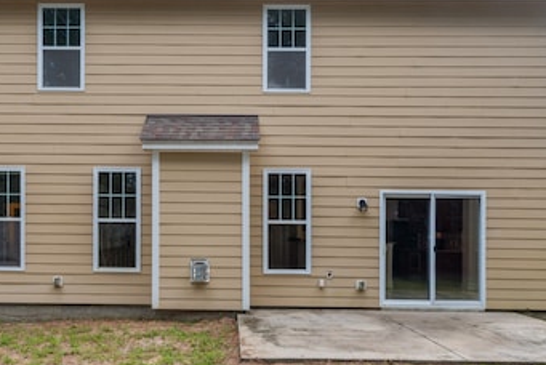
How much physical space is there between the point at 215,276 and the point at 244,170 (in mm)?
1550

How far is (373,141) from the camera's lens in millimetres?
7417

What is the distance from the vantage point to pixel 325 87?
729cm

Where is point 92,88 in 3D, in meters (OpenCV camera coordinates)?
(-2.75, -1.42, 6.88)

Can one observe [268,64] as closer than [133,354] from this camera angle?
No

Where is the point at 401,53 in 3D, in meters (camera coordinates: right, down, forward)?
(1.91, -1.97, 7.39)

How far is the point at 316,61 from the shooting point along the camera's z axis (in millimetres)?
7255

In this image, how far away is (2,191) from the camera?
267 inches

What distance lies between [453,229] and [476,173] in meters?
0.91

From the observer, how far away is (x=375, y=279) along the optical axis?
7.49m

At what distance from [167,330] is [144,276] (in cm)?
103

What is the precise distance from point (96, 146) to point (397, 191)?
4.58 meters

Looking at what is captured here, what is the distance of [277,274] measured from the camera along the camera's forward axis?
7.33 metres

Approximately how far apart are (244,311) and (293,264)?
103 cm

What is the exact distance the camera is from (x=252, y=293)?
7278 millimetres

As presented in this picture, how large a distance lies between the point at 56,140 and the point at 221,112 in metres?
2.52

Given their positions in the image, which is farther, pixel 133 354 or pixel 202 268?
pixel 202 268

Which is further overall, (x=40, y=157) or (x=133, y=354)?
(x=40, y=157)

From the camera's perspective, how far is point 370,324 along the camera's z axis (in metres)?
6.67

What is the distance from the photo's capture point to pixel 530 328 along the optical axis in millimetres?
6768

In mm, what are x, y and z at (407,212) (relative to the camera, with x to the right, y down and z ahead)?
(1995, 423, 7587)
